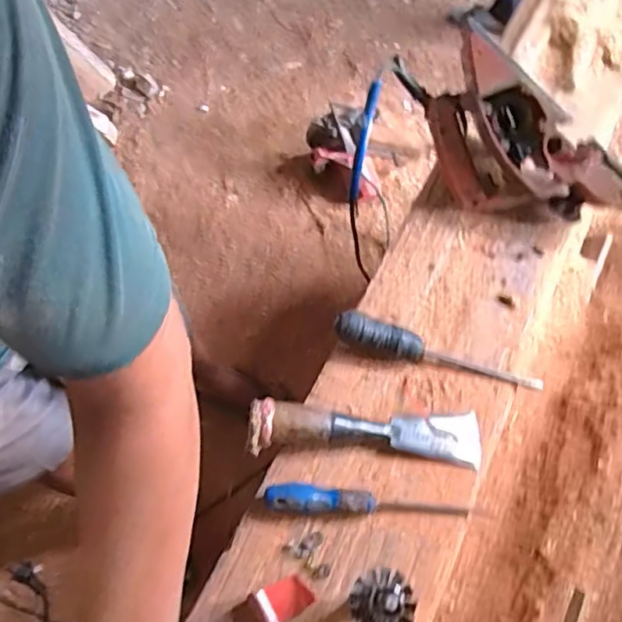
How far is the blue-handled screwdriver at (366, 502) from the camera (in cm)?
59.6
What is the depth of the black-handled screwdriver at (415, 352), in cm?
66.6
